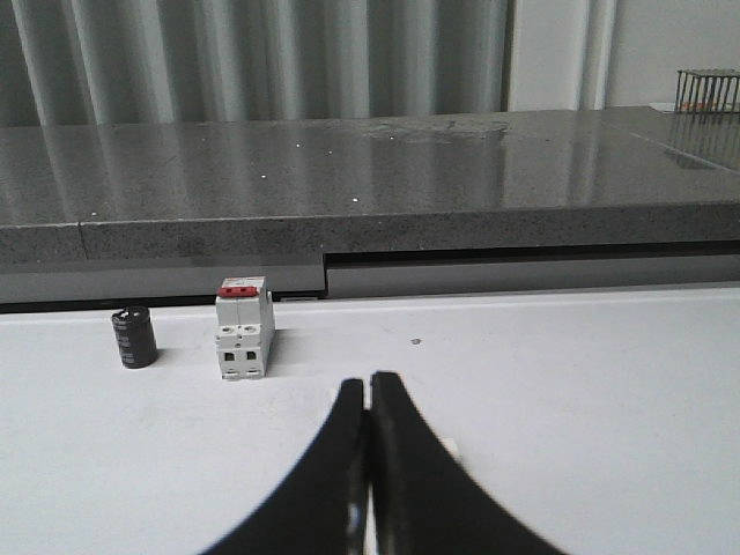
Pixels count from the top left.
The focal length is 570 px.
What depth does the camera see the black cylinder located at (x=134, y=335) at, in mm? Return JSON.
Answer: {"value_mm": 474}
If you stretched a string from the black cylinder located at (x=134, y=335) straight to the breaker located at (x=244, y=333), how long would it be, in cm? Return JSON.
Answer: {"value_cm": 9.7}
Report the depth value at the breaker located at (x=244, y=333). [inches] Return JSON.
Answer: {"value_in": 17.9}
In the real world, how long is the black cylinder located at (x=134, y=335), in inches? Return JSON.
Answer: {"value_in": 2.1}
